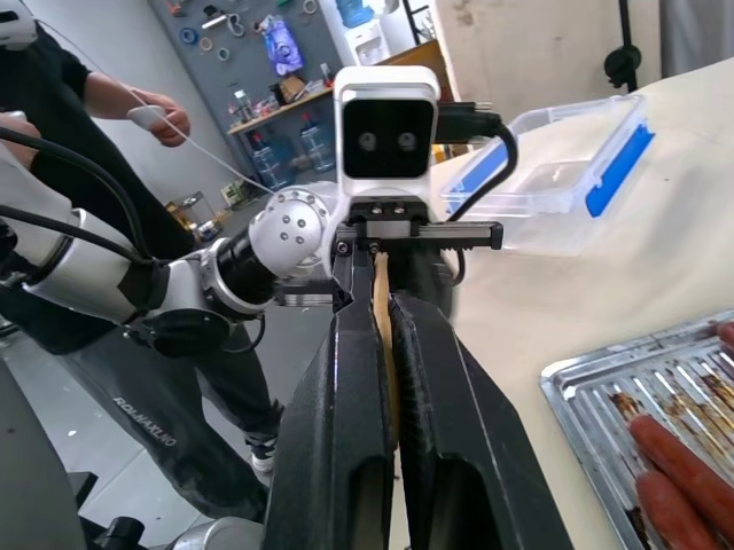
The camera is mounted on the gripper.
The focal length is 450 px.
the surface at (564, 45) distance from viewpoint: 102.4 centimetres
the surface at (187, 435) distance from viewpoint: 84.9 centimetres
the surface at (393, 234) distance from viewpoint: 19.3 centimetres
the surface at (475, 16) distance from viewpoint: 102.6 centimetres
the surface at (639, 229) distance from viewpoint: 40.2 centimetres
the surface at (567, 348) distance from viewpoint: 32.4 centimetres
